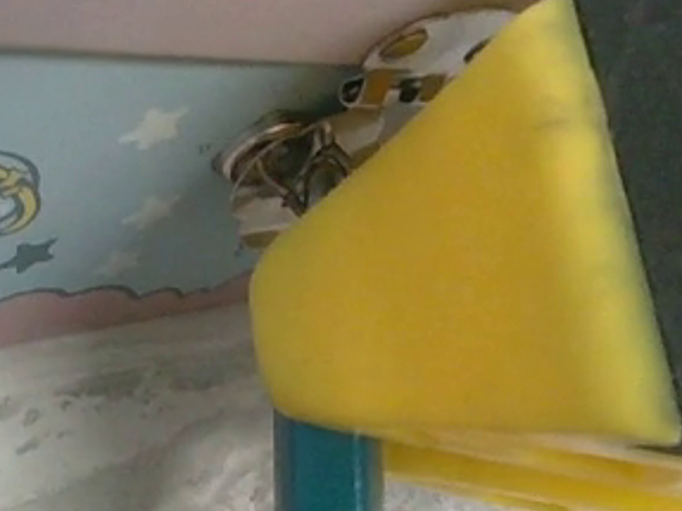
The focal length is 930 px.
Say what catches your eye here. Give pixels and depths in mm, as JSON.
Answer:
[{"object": "tiny teal padlock", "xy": [326, 486], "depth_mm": 89}]

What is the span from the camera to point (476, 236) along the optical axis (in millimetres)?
67

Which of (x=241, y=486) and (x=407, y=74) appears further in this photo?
(x=241, y=486)

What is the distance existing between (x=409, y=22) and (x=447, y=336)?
1.31 inches

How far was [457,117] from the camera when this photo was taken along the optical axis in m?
0.070

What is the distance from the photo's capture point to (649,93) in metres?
0.060

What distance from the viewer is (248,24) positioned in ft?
0.249

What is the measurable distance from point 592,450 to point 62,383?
0.255ft

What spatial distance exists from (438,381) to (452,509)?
3.86 inches

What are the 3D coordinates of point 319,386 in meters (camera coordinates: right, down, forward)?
(-0.002, 0.011, 0.078)

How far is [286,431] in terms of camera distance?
9.2 cm

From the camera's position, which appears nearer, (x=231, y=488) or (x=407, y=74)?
(x=407, y=74)

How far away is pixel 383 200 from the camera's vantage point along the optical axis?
7.5 cm

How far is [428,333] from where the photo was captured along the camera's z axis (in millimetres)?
69

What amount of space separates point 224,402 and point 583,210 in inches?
3.39

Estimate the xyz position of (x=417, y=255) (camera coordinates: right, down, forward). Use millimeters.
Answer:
(6, 0, 72)

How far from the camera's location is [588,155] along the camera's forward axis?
6.2 cm
